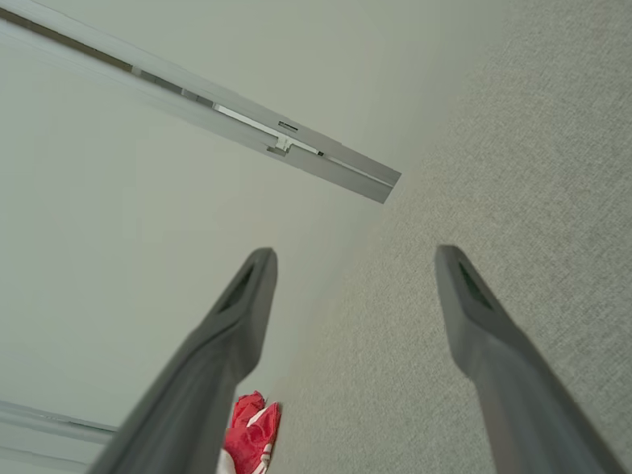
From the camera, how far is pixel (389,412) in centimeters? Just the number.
28.6
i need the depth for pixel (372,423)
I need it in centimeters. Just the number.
30.1
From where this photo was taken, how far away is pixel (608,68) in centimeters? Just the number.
20.7
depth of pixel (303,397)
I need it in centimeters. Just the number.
46.7
